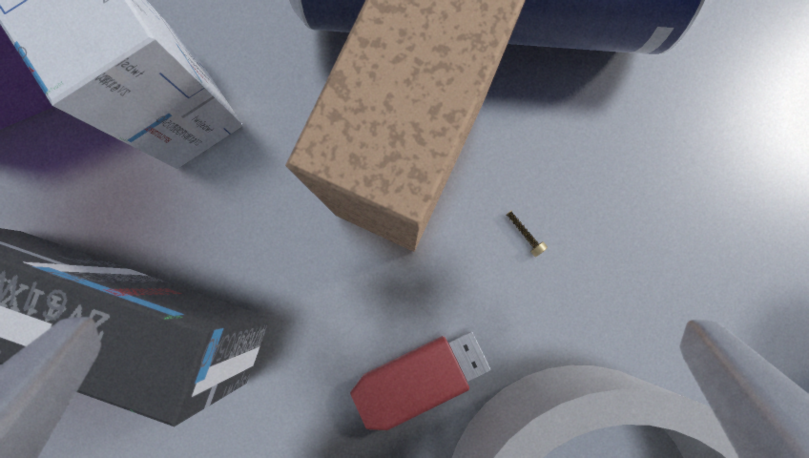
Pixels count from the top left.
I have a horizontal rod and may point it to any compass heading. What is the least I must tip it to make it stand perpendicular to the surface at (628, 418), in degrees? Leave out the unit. 90
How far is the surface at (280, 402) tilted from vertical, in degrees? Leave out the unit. 90
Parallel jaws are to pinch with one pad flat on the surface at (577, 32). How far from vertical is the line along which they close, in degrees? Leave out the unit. 84
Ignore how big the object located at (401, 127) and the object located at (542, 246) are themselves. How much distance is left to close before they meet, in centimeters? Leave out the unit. 2.3
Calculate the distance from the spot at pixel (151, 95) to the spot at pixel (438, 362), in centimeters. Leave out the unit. 11.8
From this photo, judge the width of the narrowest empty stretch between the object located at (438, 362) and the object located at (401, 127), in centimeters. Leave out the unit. 3.0
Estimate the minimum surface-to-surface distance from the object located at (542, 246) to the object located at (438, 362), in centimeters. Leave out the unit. 3.4
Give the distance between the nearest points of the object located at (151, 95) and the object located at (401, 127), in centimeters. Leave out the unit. 4.4
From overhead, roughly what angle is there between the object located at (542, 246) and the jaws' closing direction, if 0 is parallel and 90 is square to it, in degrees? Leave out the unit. 51
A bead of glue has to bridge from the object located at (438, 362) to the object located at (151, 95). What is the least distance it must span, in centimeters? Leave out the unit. 9.7
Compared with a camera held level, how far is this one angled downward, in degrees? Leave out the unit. 84
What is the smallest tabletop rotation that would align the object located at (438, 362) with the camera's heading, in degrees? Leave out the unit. 68
